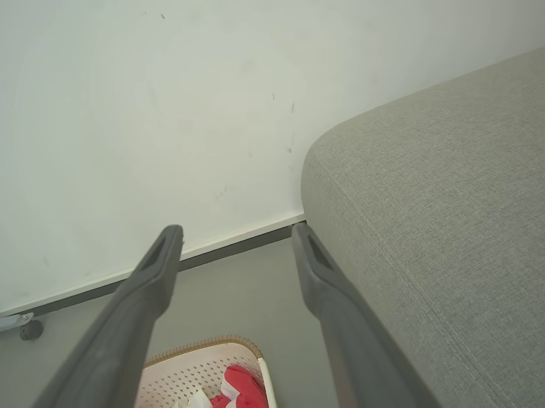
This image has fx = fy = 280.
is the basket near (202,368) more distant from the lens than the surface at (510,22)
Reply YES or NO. NO
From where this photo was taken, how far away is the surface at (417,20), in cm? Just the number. 56
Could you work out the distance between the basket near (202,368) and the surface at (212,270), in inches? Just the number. 13
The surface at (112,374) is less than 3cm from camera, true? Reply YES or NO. NO
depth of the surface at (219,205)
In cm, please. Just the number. 71
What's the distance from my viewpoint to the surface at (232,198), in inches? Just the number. 28
